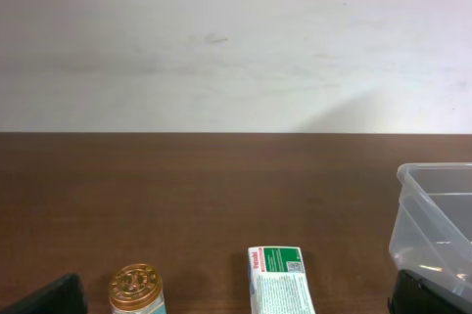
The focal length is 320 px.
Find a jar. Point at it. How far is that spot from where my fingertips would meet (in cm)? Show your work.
Where the fingertips would meet: at (238, 289), depth ≈ 9.5 cm
Jar: at (135, 289), depth ≈ 24.1 cm
Forward = object depth − fingertip depth = 24.1 − 9.5 = 14.6 cm
Right of the fingertips ≈ -8.0 cm
Down from the fingertips ≈ 5.2 cm
Distance = √(forward² + right² + down²) = √(14.6² + (-8.0)² + 5.2²) = 17.4 cm
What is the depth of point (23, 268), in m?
0.325
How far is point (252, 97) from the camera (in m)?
0.598
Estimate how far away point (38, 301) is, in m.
0.075
